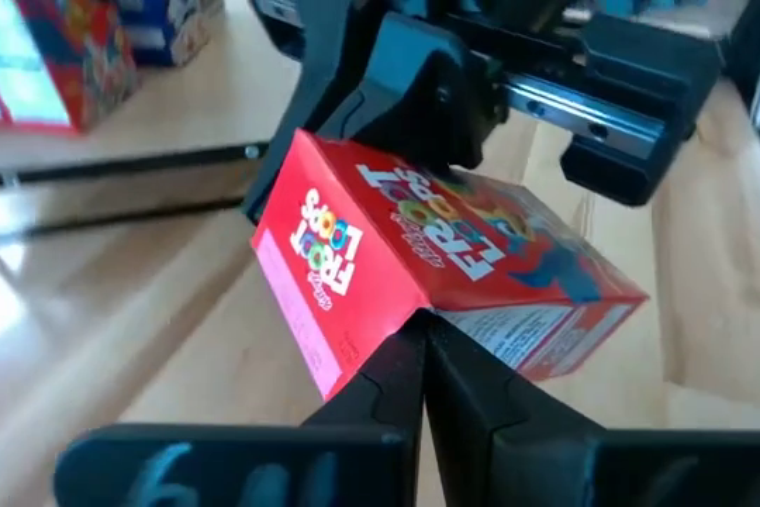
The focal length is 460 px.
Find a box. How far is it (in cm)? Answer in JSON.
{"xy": [386, 241], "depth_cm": 10.9}
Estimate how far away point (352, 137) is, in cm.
14.8
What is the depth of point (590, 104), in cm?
13.5
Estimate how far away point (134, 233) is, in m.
0.281
